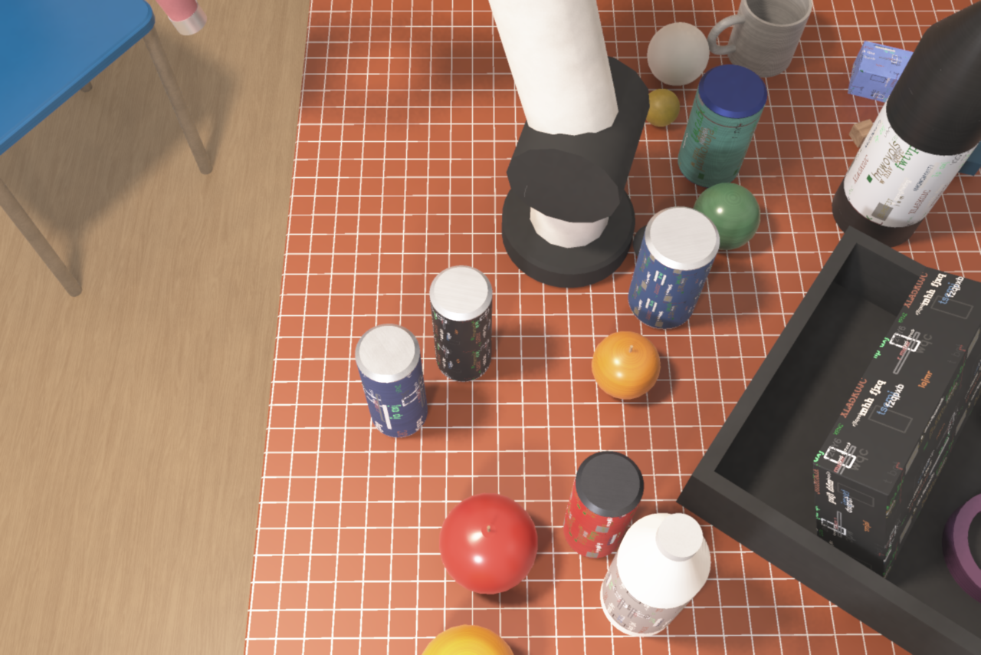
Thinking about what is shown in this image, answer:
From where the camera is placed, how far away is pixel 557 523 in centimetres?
87.2

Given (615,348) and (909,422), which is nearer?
(909,422)

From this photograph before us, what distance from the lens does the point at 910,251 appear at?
1.00 meters

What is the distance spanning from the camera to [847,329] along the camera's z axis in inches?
37.73

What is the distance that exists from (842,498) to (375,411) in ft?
1.28

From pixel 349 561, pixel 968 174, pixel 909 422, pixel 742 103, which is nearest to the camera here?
pixel 909 422

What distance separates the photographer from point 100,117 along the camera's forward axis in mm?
2211

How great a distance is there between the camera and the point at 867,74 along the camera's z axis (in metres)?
1.06

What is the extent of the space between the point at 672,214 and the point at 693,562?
0.33 metres

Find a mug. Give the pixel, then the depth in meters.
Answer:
(762,37), 1.054 meters

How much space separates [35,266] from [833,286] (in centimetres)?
166.3

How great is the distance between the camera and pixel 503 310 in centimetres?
96.9

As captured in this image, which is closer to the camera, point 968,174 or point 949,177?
point 949,177

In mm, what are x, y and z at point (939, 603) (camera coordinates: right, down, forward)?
(384, 236, 839)

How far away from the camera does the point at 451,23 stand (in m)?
1.14

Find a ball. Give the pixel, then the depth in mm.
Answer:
[730, 213], 947 mm

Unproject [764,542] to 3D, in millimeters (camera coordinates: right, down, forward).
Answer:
(232, 182, 830)

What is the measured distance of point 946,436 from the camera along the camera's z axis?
32.84 inches

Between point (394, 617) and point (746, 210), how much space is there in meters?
0.50
